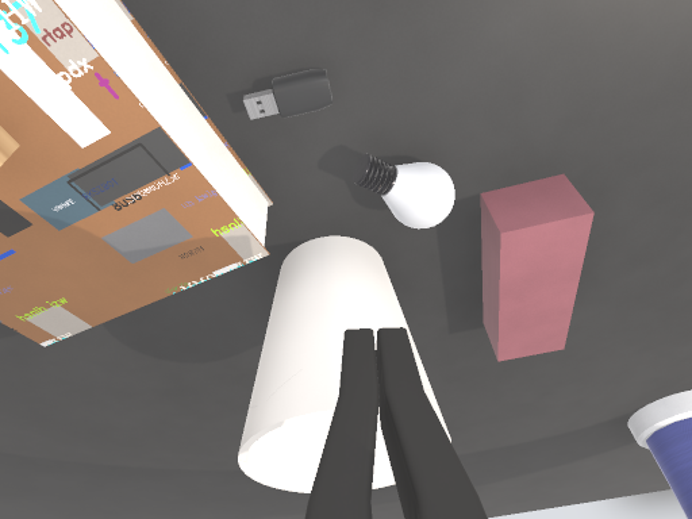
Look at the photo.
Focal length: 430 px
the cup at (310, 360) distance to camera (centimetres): 16.0
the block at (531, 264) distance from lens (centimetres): 20.5
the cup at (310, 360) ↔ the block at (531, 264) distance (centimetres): 11.7
